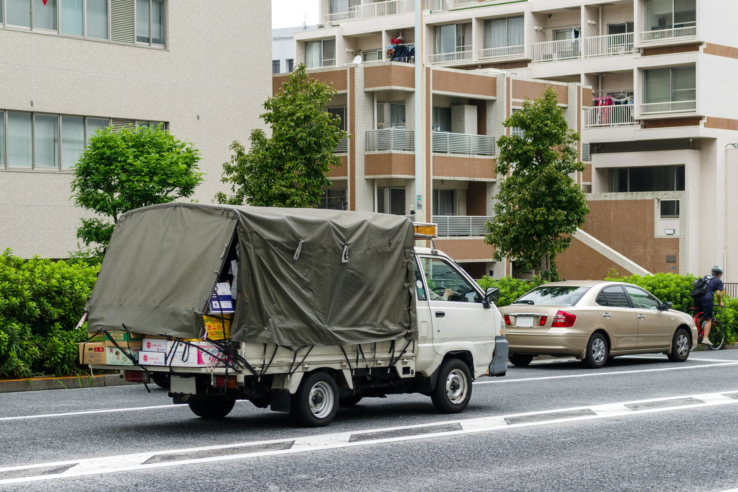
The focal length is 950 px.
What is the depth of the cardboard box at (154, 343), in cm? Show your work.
Endpoints: (142, 343), (166, 344)
Physical span: about 24.3 cm
Apparent span = sqrt((166 - 142)^2 + (344 - 343)^2) = 24 px
Depth = focal length * physical span / apparent span = 950 * 24.3 / 24 = 961.9 cm
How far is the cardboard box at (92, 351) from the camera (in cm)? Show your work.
Endpoints: (79, 353), (105, 353)
Physical span: about 27.4 cm
Apparent span = 105 - 79 = 26 px
Depth = focal length * physical span / apparent span = 950 * 27.4 / 26 = 1001.2 cm
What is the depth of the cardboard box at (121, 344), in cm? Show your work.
Endpoints: (104, 343), (142, 343)
Physical span: about 37.8 cm
Apparent span = 142 - 104 = 38 px
Depth = focal length * physical span / apparent span = 950 * 37.8 / 38 = 945.0 cm
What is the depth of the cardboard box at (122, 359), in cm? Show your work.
Endpoints: (105, 355), (138, 356)
Physical span: about 33.5 cm
Apparent span = sqrt((138 - 105)^2 + (356 - 355)^2) = 33 px
Depth = focal length * physical span / apparent span = 950 * 33.5 / 33 = 964.4 cm
